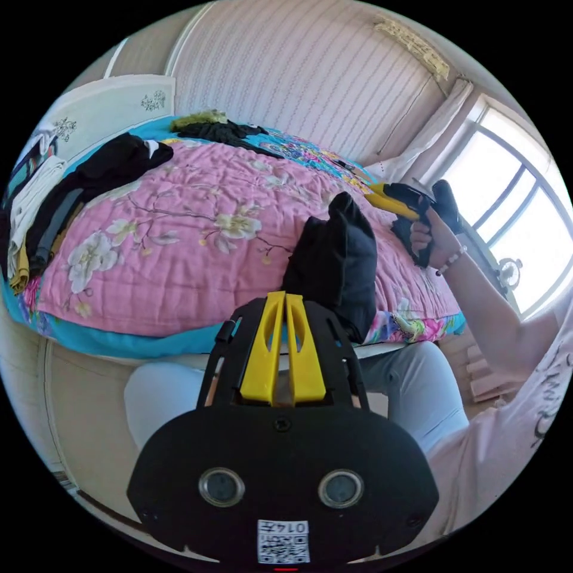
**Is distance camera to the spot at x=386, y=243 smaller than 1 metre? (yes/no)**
yes

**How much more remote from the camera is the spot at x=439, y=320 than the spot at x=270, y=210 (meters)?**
Something like 0.149 metres.

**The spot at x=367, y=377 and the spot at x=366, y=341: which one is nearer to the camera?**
The spot at x=366, y=341 is nearer.

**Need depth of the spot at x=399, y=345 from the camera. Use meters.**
Estimated at 0.589 metres.

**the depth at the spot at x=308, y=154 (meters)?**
Somewhere near 1.341 metres.

